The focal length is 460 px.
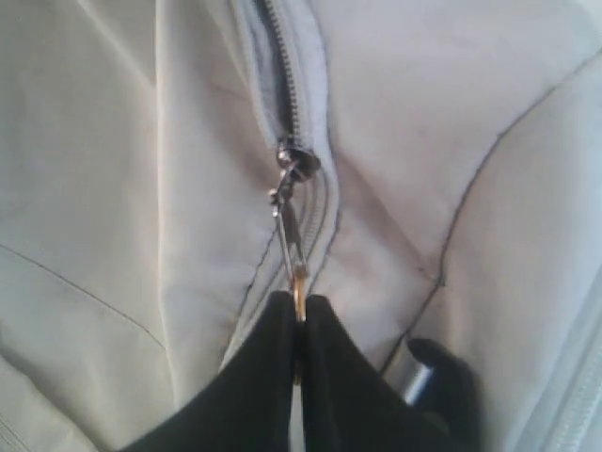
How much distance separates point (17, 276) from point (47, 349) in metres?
0.05

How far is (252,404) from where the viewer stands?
0.07 m

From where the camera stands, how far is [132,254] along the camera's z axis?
284 mm

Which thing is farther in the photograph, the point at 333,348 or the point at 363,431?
the point at 333,348

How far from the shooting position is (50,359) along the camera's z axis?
28.3cm

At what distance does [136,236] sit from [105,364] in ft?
0.25

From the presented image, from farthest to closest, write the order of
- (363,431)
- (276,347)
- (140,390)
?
(140,390) > (276,347) > (363,431)

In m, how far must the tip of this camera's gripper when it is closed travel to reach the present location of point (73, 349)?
0.22

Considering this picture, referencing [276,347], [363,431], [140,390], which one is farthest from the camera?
[140,390]

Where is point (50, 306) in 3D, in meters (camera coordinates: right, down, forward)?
(-0.154, 0.061, 0.289)

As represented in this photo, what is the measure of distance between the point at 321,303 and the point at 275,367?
0.094ft

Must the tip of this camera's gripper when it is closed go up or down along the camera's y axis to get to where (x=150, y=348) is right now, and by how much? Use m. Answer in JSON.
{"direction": "down", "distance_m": 0.050}

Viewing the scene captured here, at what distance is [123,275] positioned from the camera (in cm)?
28.3

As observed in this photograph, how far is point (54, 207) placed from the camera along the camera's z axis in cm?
29.2

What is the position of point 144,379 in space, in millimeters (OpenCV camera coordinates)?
(-89, 99, 267)

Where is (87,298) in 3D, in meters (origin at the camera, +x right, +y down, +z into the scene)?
(-0.128, 0.055, 0.283)

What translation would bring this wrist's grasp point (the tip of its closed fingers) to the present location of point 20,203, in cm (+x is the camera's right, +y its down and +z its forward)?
(-17.6, -3.4, 17.5)

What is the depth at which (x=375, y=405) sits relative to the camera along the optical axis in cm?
7.2

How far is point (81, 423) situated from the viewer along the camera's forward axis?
27.0 centimetres

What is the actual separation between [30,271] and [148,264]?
0.267 ft

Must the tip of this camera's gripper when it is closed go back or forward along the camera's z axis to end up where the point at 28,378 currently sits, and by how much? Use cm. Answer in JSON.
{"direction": "forward", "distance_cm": 16.3}

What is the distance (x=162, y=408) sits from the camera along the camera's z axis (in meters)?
0.26

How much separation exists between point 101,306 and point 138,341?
3.3cm

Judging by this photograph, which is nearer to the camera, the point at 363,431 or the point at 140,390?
the point at 363,431

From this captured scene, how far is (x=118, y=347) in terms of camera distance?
0.28 metres

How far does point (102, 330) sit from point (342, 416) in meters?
0.25

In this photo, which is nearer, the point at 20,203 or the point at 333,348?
the point at 333,348
